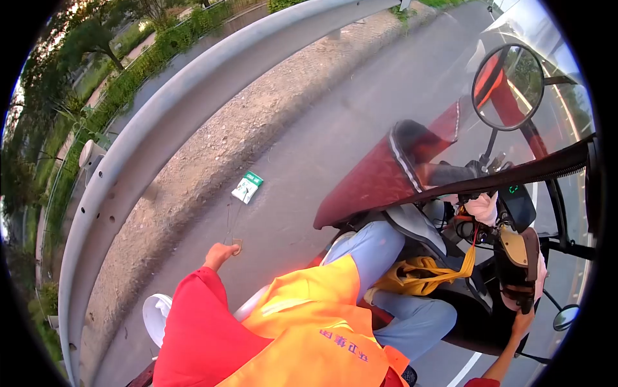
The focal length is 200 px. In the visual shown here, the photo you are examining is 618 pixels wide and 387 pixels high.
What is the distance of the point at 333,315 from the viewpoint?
355 millimetres

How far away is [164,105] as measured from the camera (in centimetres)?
55.4

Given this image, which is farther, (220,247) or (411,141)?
(220,247)

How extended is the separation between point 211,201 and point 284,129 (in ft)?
2.382

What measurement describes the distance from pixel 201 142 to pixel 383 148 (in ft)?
4.152

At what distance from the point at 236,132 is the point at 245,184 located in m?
0.352

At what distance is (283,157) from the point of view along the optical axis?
4.267ft

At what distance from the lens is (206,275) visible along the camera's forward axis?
407mm

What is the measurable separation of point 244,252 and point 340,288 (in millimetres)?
919

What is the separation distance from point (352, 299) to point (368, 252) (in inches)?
4.86

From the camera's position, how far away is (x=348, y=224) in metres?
0.946

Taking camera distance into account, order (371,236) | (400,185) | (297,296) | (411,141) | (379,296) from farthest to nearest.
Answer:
(379,296) > (371,236) > (297,296) > (400,185) > (411,141)

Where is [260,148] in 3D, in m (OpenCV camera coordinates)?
(-0.272, -0.275, 1.318)

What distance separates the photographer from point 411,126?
27.3 centimetres

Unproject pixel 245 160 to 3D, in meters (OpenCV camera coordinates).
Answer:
(-0.373, -0.192, 1.311)

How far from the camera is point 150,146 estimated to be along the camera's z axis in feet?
1.969

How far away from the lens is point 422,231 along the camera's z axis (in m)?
0.386

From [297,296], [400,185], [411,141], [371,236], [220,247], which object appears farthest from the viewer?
[220,247]

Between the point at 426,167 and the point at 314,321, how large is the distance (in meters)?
0.352

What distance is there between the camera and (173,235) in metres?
1.127

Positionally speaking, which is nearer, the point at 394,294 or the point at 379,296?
the point at 394,294

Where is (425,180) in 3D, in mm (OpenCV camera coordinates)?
(186, -13, 252)

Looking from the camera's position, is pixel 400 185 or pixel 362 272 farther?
pixel 362 272
